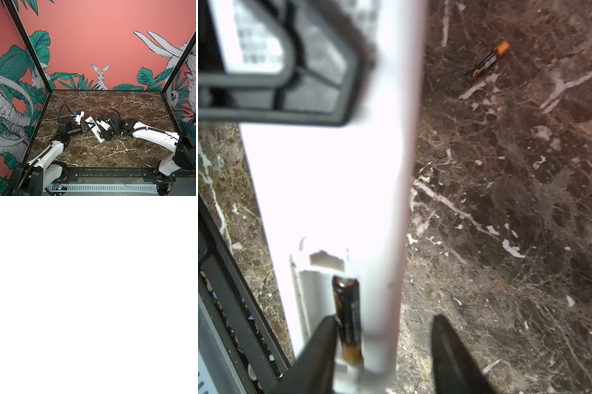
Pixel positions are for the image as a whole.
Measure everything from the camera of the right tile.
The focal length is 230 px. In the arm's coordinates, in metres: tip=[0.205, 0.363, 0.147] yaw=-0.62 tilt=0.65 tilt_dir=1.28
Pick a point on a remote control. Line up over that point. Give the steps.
Remote control: pixel (334, 197)
Spot straight below the gripper: (379, 329)
Offset right in the picture ≈ -0.003 m
Offset up in the picture ≈ 0.046 m
Picture right, in the arm's axes = (cos(yaw), sin(yaw)) = (cos(-0.62), sin(-0.62)) = (0.814, -0.581)
Picture up, in the arm's axes = (-sin(yaw), cos(yaw)) = (0.581, 0.814)
Move = offset right * picture right + offset up * picture up = -0.003 * (0.814, -0.581) + 0.046 * (0.581, 0.814) = (0.024, 0.039) m
Goal = tip + move = (0.205, 0.363) + (0.024, 0.039) = (0.229, 0.402) m
Length of the move = sqrt(0.024^2 + 0.039^2) = 0.046 m
Lined up before moving (within 0.02 m)? 0.046 >= 0.02, so no
